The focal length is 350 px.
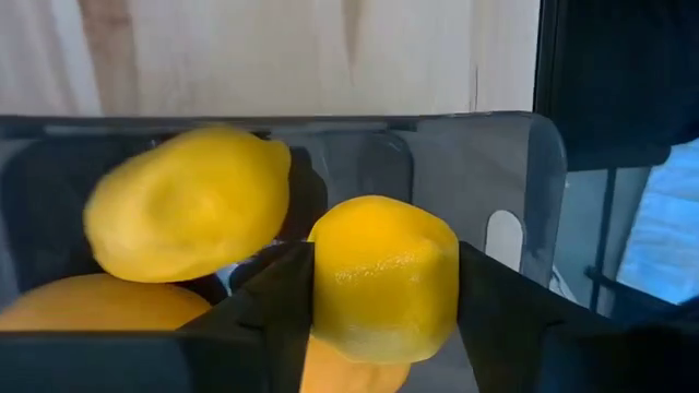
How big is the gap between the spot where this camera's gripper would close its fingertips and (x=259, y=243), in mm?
44

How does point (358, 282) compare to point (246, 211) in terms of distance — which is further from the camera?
point (246, 211)

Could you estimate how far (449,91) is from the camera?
197 mm

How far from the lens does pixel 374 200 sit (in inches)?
4.20

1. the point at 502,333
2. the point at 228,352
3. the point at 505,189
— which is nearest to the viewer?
the point at 228,352

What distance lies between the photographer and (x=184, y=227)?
0.353ft

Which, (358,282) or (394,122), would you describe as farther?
(394,122)

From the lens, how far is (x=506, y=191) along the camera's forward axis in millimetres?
230

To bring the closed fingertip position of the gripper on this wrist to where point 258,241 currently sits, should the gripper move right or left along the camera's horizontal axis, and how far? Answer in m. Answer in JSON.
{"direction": "left", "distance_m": 0.042}

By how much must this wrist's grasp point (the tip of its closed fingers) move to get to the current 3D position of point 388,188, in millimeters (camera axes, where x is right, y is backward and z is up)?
(10, -85, 25)

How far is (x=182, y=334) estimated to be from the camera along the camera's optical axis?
0.116ft

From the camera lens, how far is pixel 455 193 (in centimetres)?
21.5

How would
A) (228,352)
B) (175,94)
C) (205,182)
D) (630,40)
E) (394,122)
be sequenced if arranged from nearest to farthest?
(228,352) < (205,182) < (175,94) < (394,122) < (630,40)

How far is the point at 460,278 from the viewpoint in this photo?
0.091 metres

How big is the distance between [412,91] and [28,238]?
0.180m

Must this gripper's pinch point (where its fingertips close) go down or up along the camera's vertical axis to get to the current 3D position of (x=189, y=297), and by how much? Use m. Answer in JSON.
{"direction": "down", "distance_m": 0.018}

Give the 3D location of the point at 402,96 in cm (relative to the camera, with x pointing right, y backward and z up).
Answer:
(2.7, -18.6, 5.4)

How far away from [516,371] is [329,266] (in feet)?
0.159

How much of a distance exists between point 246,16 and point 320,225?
0.334 feet

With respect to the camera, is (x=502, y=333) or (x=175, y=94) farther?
(x=175, y=94)

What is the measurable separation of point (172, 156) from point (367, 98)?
0.104 metres

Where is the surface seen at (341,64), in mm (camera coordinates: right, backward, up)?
(-5, -169, 64)

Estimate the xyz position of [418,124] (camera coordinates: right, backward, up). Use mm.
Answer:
(37, -193, 41)

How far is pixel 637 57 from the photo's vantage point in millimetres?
322

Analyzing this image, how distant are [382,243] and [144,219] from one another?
2.75 inches

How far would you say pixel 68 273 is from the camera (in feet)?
0.465

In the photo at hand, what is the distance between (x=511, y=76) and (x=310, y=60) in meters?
0.126
